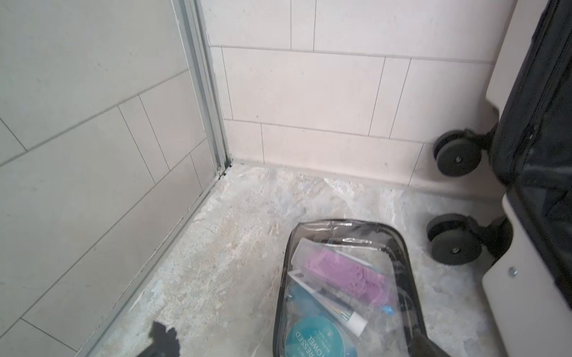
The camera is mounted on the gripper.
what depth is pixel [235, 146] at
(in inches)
21 inches from the camera.
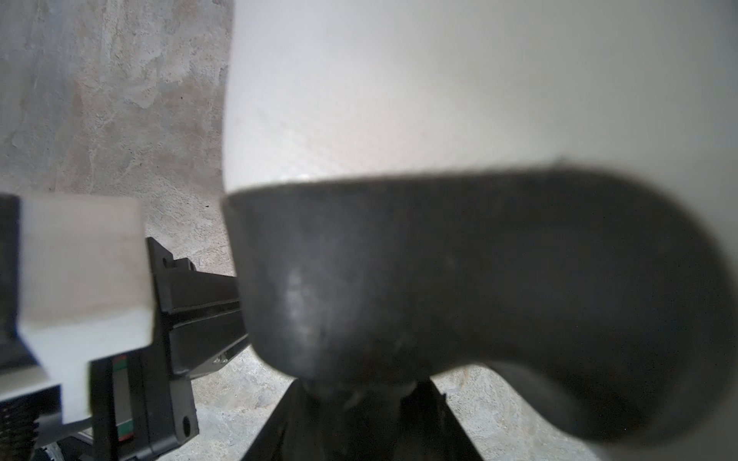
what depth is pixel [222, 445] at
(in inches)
13 inches from the camera.
